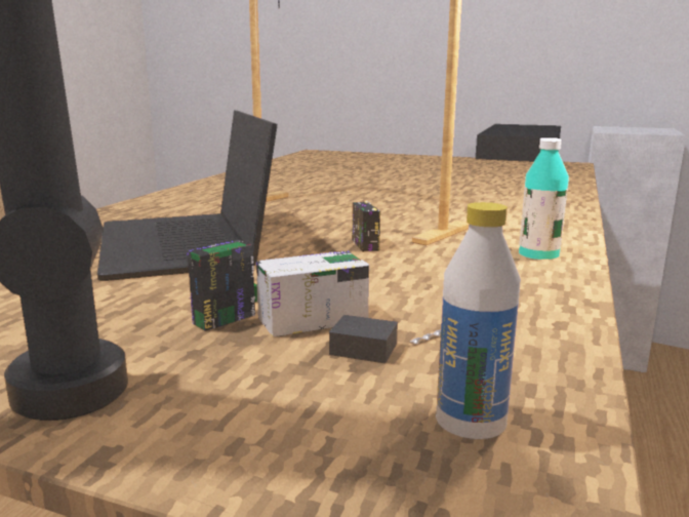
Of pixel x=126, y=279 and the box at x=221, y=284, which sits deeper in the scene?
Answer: pixel x=126, y=279
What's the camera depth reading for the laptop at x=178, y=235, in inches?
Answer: around 41.9 inches
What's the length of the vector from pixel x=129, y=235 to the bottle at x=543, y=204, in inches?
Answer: around 27.4 inches
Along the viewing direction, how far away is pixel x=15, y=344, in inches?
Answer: around 26.1 inches
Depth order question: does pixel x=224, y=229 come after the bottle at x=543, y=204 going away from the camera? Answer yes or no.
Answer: yes
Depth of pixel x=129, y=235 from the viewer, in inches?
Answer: around 41.9 inches
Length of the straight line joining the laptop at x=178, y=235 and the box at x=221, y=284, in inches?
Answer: around 15.6 inches
